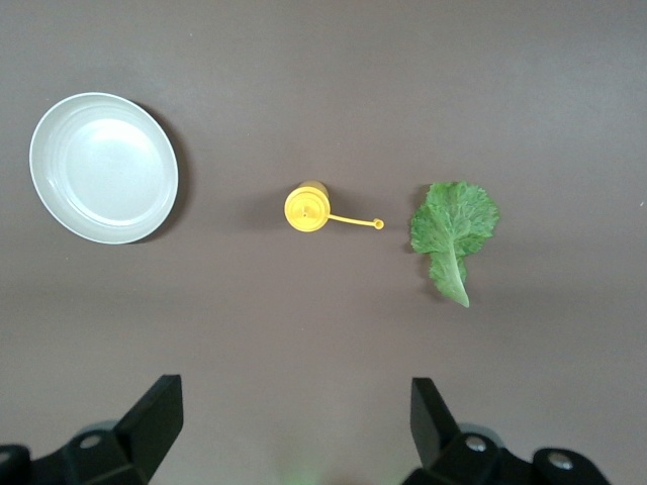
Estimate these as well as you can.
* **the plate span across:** 20 centimetres.
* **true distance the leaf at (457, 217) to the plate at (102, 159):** 49 centimetres.
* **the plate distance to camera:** 53 centimetres.
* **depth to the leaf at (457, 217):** 53 centimetres.
